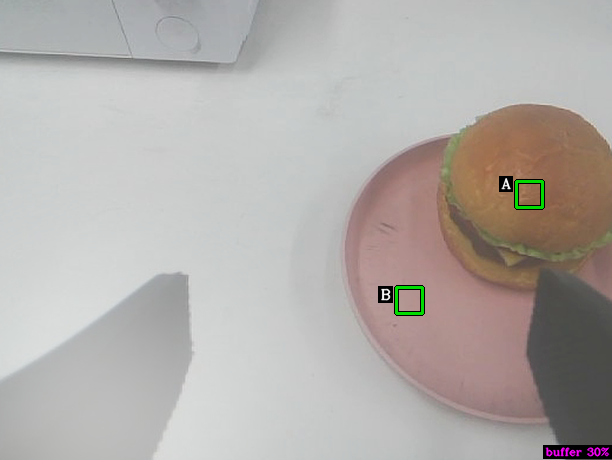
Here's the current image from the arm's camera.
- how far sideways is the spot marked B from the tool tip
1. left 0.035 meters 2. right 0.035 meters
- 2
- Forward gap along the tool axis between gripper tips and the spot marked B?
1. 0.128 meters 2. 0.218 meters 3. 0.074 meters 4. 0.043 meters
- 2
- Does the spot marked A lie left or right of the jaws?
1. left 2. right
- 2
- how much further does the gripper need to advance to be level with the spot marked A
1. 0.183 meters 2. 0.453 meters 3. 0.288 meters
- 1
